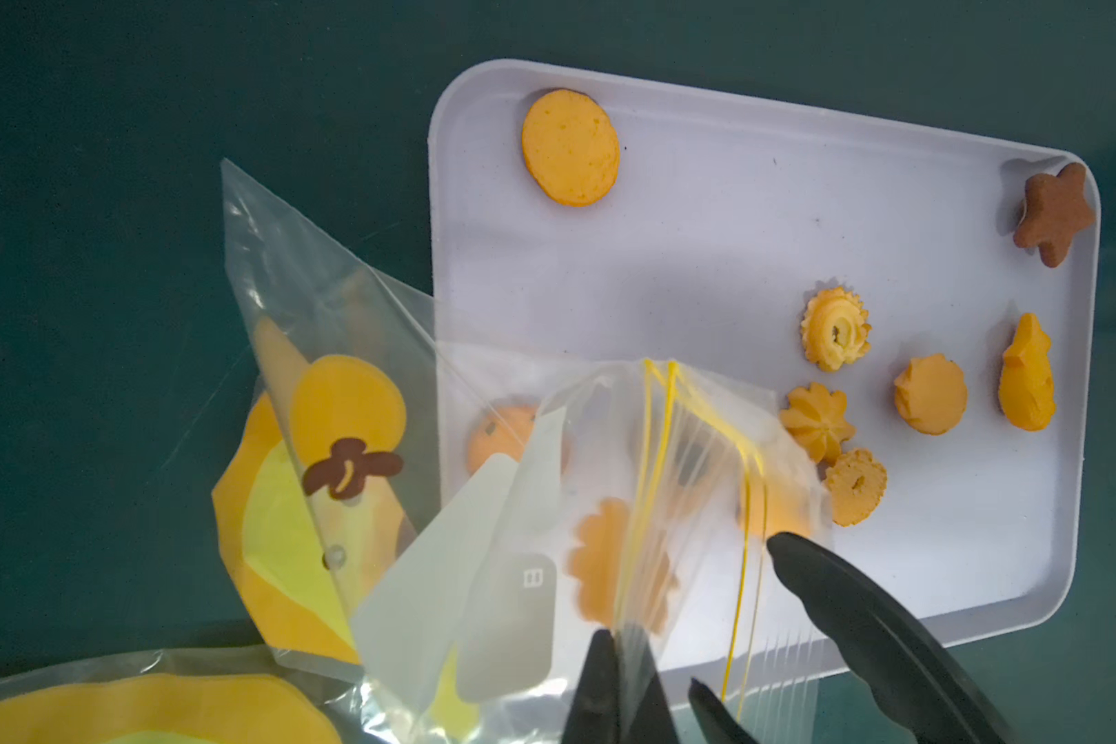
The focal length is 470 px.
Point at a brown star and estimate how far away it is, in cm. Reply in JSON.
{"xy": [1054, 212], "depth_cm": 26.2}
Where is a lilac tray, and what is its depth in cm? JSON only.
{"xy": [713, 236], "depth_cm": 21.9}
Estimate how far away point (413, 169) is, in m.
0.183
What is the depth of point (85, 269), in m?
0.158
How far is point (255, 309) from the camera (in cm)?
17.1
